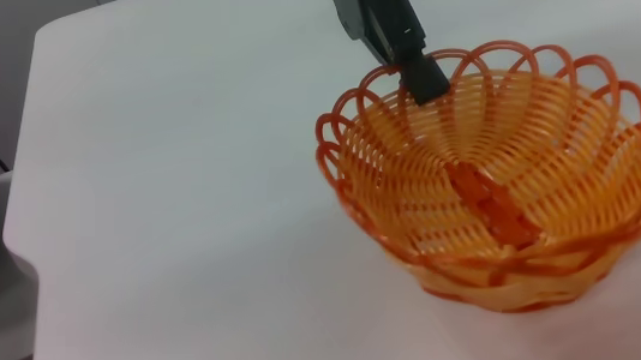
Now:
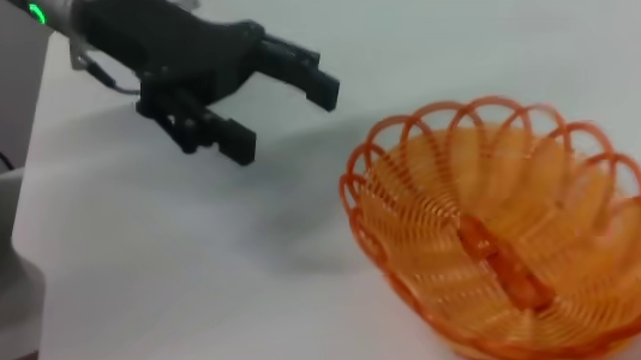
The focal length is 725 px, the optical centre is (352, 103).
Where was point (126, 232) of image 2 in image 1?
[120, 220]
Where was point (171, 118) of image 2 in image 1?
moved
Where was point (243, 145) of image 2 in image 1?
moved
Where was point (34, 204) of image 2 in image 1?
[25, 198]
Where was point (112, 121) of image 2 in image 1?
[102, 112]
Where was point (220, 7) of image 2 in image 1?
out of view
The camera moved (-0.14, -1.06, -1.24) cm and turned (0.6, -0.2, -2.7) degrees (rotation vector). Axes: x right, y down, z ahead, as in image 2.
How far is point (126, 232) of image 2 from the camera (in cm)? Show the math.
In image 1: (120, 220)
Lens distortion: small
Without the rotation = (120, 220) rotated by (-0.6, 0.2, 2.7) degrees = (117, 217)
Disparity in y = 217 - 232 = -15 px
Pixels from centre = 217 - 103 = 114 px
Depth = (focal length × move down - pixels from centre × move ahead) / disparity = (725 × (-1.06) - 114 × (-1.24)) / (-15) = (-768.5 - (-141.36)) / (-15) = -627.14 / (-15) = 41.8 cm
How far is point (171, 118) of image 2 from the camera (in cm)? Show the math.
In image 1: it moved, so can't triangulate
Estimated depth ≈ 39.1 cm
